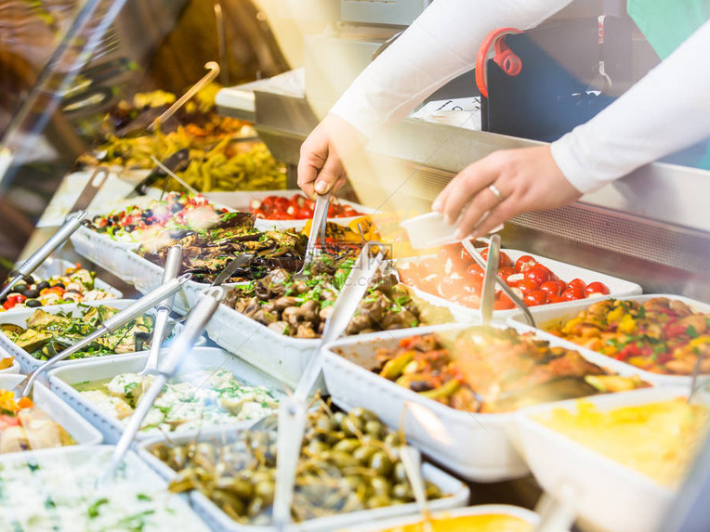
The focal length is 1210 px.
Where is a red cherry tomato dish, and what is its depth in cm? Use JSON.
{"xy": [470, 278], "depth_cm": 144.6}
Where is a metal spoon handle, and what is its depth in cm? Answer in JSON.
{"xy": [166, 370], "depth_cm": 124.6}
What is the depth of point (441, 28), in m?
1.518
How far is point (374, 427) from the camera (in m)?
1.158
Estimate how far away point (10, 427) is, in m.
1.291
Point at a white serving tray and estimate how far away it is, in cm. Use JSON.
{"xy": [442, 421], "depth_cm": 111.1}
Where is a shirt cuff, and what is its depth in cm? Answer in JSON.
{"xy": [573, 165], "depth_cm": 115.8}
